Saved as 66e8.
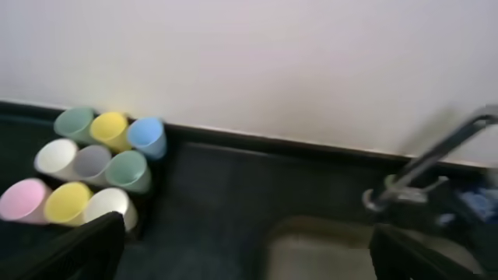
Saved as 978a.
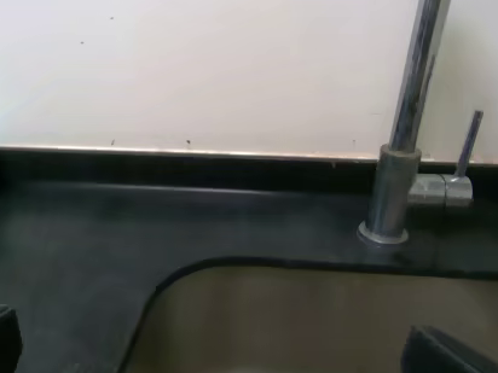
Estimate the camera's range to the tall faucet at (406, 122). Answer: 37.0 cm
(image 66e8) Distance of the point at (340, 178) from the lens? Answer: 58.7 cm
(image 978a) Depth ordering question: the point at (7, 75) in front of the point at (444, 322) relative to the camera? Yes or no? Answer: no
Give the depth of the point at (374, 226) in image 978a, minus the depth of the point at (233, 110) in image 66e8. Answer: -12.1 cm
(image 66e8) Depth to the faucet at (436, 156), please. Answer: 40.8 cm
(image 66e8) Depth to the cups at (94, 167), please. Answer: 52.6 cm
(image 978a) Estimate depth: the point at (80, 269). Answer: 35.5 cm
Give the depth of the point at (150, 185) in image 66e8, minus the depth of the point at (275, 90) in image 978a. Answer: 8.0 cm
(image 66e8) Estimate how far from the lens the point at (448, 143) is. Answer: 38.5 cm
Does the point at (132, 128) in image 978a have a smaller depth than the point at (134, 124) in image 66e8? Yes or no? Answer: yes
